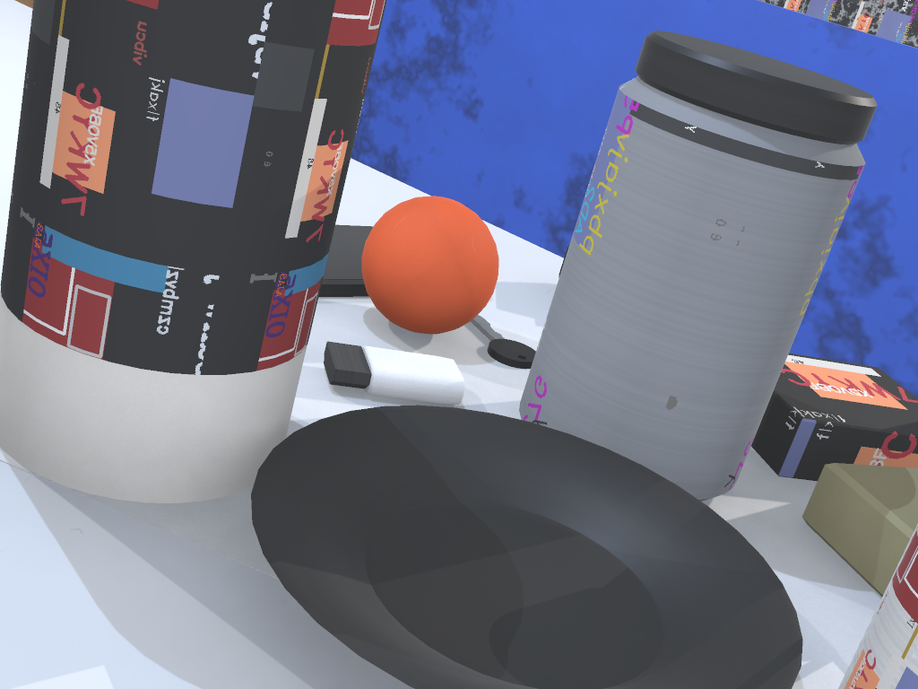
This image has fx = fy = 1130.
distance from camera to the key seen at [505, 347]? [m]
Approx. 0.474 m.
Which object, the box seen at [836, 419] or the spot at [521, 5], has more distance to the camera?
The spot at [521, 5].
What is the depth value of the plug seen at [394, 373]? [m]
Approx. 0.403 m.
What is the depth value of the plate seen at [515, 558]? [m]
Approx. 0.323 m.
Using depth, how far is the key seen at [505, 347] from the plate seen at [515, 558]? [m]
Approx. 0.163 m.
Now determine: the spot at [361, 538] or the spot at [626, 252], which is farther from the camera?
The spot at [626, 252].
